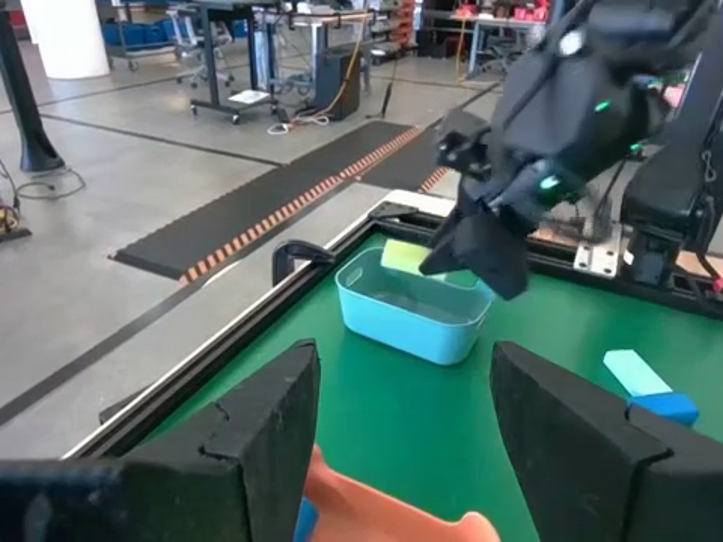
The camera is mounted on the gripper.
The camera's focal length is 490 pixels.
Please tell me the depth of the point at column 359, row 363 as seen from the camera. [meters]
Approximately 0.481 m

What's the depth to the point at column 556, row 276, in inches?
Approximately 24.8 in

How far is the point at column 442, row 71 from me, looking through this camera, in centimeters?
Approximately 597.7 cm

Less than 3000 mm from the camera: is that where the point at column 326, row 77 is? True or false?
False

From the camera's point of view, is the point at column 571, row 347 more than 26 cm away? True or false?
True

